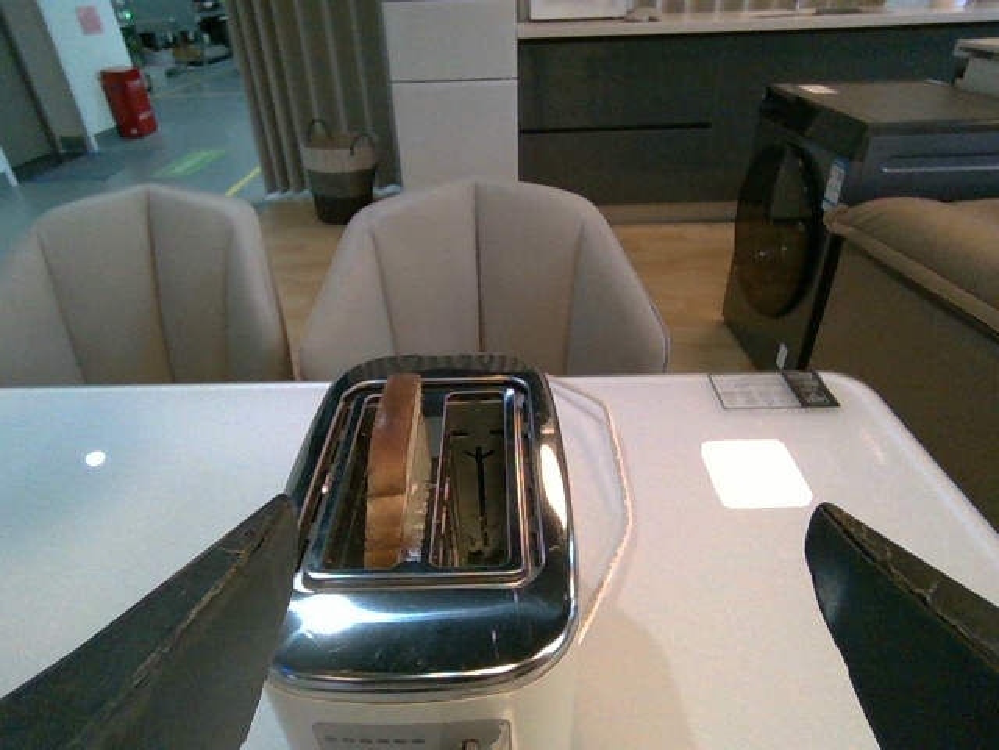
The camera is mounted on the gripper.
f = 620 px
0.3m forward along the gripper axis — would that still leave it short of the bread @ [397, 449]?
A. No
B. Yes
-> A. No
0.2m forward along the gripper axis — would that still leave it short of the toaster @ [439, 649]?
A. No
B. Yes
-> A. No
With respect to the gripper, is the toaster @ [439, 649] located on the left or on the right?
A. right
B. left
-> B. left
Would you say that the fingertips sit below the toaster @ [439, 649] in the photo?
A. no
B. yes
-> A. no
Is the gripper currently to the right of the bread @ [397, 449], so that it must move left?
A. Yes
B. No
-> A. Yes
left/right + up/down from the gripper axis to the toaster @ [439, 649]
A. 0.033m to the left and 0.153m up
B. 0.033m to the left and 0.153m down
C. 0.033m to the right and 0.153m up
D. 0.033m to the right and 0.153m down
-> B. 0.033m to the left and 0.153m down
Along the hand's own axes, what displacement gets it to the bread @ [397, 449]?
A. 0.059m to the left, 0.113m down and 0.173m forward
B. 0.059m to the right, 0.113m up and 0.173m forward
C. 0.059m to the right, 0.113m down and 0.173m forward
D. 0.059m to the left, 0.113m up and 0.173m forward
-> A. 0.059m to the left, 0.113m down and 0.173m forward
